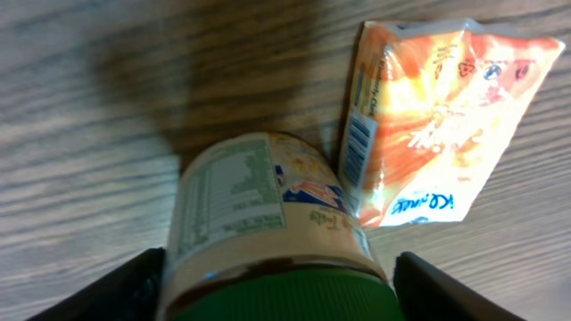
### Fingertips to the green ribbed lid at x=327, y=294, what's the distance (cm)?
3.4 cm

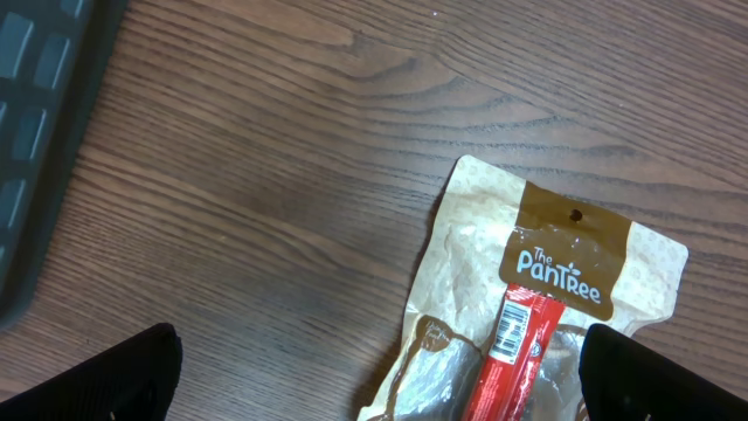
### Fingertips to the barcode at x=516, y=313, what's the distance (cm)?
14.1 cm

